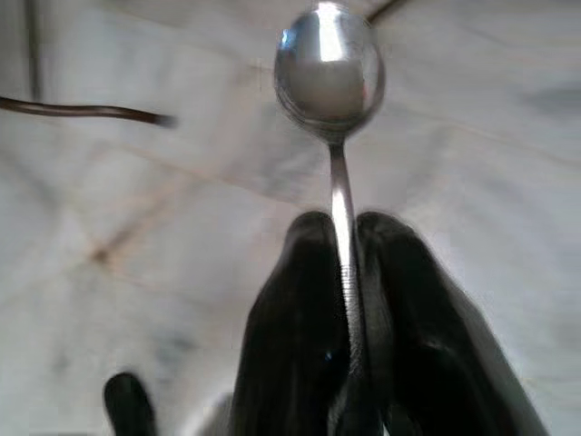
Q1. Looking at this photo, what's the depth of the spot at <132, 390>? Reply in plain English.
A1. I'd estimate 650 millimeters.

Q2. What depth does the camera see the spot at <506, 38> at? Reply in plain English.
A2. It's 784 millimeters away.

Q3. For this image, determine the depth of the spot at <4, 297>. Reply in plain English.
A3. That's 772 millimeters.

